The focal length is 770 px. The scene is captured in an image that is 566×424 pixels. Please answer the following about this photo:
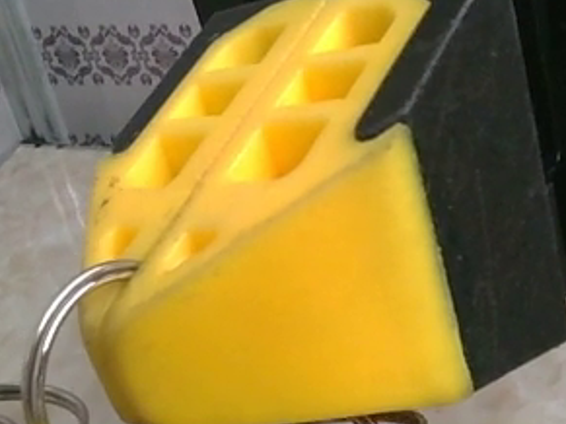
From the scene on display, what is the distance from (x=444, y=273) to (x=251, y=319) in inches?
0.87

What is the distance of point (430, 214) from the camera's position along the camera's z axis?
0.270 ft

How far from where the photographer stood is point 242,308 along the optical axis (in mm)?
80

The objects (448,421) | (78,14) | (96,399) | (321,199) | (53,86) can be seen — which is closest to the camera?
(321,199)

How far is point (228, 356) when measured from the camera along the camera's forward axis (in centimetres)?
8.2

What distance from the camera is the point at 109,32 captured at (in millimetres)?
831

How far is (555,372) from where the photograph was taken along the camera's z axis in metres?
0.487

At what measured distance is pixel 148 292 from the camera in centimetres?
8.0

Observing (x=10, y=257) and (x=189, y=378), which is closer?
(x=189, y=378)

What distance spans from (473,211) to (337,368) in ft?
0.080

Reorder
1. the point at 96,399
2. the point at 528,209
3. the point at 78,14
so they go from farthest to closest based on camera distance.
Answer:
the point at 78,14 > the point at 96,399 > the point at 528,209

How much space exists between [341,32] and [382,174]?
0.034 metres

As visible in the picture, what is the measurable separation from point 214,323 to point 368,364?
0.69 inches

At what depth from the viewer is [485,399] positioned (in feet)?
1.567

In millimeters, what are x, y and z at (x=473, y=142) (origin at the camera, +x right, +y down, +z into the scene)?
(22, -8, 89)

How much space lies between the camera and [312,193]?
0.257 ft

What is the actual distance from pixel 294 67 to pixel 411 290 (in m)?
0.035

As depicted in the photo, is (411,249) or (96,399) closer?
(411,249)

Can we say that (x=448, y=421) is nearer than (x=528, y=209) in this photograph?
No

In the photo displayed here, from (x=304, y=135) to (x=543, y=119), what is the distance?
50 mm

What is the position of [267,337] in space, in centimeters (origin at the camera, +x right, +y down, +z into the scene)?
(-0.2, 1.3, 8.2)

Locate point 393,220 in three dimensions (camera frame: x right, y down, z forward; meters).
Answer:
(0.012, 0.001, 0.079)

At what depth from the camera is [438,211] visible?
0.083 meters
